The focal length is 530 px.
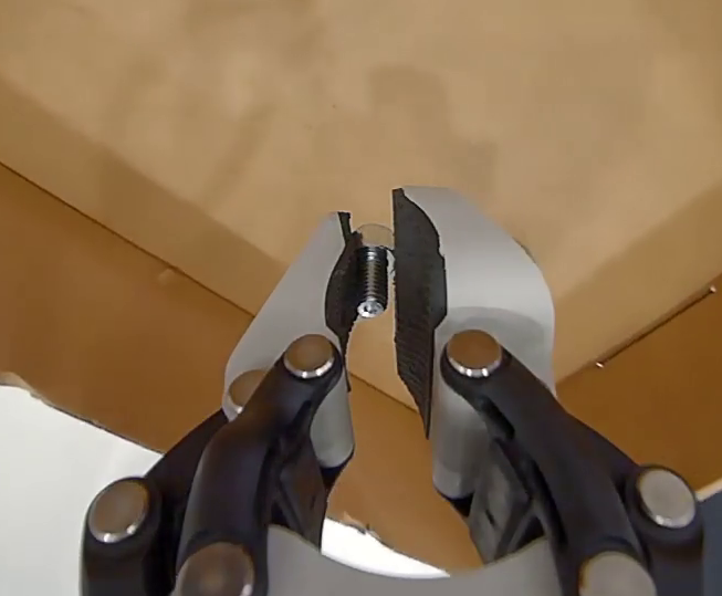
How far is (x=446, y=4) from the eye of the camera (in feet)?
0.435

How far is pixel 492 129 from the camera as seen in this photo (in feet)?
0.510

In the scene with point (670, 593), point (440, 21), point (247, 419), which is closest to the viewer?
point (670, 593)

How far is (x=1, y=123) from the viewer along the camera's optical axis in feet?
0.506

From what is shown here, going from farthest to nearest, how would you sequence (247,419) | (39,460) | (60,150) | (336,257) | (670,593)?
(39,460) > (60,150) > (336,257) > (247,419) > (670,593)

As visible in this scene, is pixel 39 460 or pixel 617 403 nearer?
pixel 617 403

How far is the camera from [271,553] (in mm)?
67

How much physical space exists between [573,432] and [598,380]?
0.158 meters

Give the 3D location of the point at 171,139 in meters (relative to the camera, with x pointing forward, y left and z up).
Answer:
(0.158, 0.057, 0.046)

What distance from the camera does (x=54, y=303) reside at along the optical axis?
14.8 cm

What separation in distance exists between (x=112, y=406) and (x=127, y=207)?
0.062 metres

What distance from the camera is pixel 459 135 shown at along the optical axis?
0.157 m

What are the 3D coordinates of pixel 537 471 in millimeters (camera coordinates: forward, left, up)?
(73, -23, -24)

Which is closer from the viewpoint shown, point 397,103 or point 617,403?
point 397,103

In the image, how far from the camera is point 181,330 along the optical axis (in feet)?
0.566

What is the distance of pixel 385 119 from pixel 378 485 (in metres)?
0.123

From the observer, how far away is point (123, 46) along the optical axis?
142 millimetres

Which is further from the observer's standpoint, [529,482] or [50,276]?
[50,276]

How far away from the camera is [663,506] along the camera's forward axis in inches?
2.67

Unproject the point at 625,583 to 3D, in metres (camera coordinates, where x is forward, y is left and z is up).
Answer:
(0.057, -0.028, -0.031)

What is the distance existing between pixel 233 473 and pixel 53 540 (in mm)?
304

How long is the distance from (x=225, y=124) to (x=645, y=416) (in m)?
0.180
